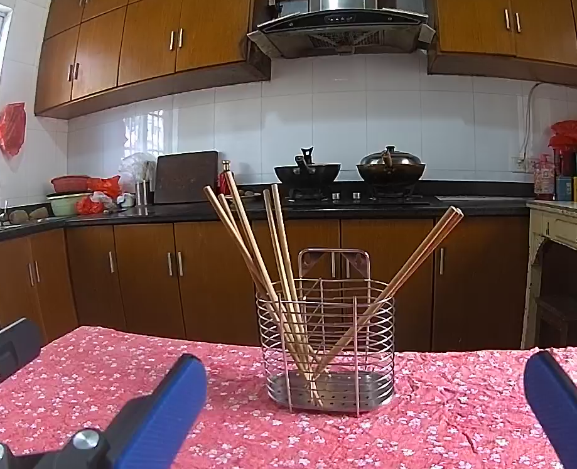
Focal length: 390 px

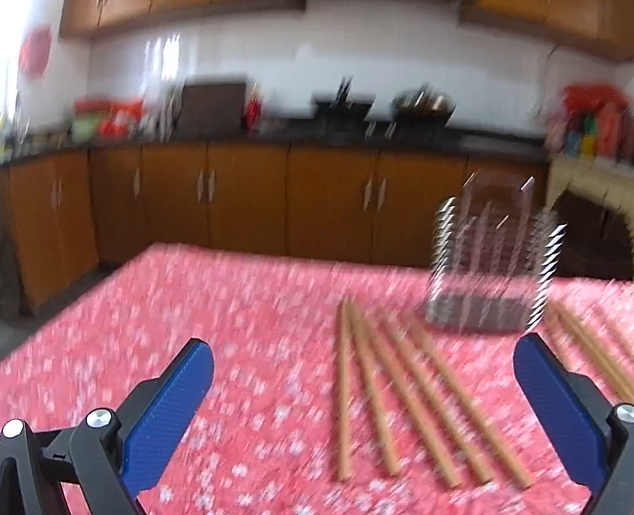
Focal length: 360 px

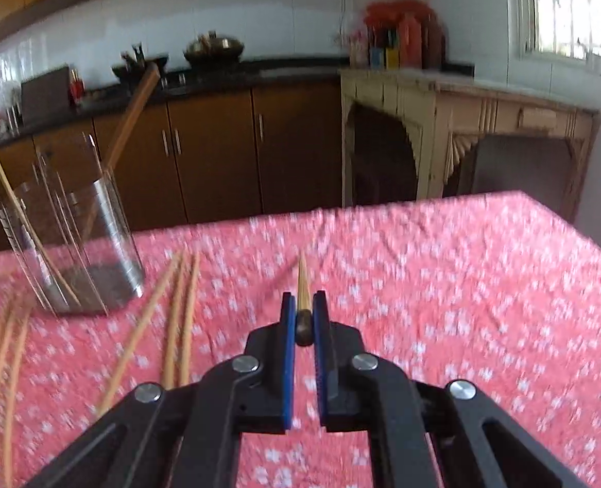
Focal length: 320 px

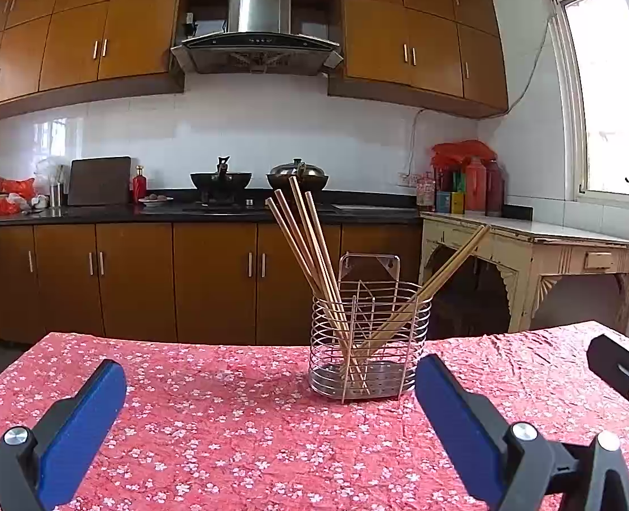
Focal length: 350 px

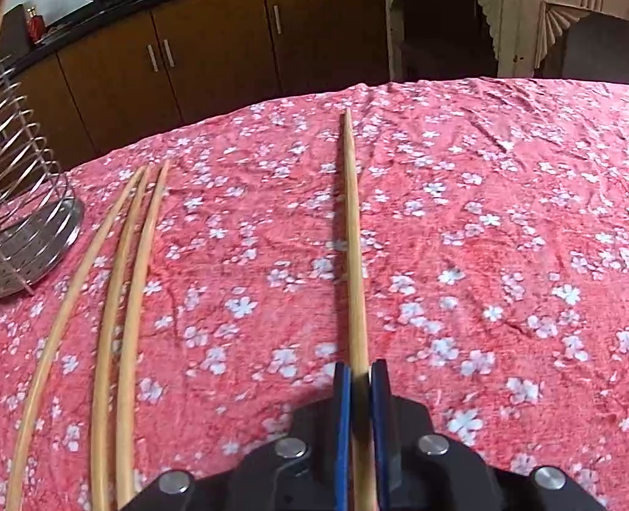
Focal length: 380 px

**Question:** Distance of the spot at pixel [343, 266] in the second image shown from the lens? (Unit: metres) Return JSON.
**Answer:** {"result_m": 1.61}

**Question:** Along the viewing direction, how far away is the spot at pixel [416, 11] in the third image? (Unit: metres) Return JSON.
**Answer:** {"result_m": 1.38}

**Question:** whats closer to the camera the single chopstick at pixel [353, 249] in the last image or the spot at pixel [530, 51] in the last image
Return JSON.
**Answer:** {"result": "single chopstick at pixel [353, 249] in the last image"}

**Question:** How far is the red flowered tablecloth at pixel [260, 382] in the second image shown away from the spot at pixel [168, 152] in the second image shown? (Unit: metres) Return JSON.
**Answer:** {"result_m": 1.49}

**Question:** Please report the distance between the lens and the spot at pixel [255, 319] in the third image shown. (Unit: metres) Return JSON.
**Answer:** {"result_m": 0.28}

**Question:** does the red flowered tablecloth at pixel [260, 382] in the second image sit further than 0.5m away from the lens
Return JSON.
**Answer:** {"result": false}

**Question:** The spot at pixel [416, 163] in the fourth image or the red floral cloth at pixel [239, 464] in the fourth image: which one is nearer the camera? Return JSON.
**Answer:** {"result": "red floral cloth at pixel [239, 464] in the fourth image"}

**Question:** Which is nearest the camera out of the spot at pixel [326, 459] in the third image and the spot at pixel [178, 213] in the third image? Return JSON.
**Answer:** {"result": "spot at pixel [326, 459] in the third image"}

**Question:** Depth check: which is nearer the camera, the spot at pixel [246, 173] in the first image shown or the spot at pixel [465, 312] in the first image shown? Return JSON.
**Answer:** {"result": "spot at pixel [465, 312] in the first image shown"}

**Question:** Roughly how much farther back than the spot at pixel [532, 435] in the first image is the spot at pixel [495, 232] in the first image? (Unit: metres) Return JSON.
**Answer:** {"result_m": 1.07}

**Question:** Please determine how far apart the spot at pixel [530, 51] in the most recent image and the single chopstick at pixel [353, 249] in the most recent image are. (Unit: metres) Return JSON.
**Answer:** {"result_m": 0.59}

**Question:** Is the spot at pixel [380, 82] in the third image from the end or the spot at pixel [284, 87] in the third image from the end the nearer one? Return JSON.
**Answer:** {"result": "spot at pixel [380, 82] in the third image from the end"}

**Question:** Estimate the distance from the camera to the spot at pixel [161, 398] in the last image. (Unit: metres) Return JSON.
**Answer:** {"result_m": 0.13}

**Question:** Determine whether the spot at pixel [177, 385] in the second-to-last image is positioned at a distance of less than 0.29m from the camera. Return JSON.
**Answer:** {"result": false}

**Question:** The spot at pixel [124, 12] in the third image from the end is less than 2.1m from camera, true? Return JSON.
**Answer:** {"result": true}

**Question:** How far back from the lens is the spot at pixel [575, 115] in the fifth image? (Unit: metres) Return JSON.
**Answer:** {"result_m": 0.25}

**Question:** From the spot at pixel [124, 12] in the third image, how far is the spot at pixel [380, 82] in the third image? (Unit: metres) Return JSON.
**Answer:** {"result_m": 1.59}

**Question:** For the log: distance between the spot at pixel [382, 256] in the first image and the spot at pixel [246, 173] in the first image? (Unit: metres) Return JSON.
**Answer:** {"result_m": 1.00}

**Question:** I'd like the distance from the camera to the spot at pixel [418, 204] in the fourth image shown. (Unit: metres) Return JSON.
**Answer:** {"result_m": 2.11}

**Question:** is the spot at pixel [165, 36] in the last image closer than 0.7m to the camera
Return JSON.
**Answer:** {"result": false}

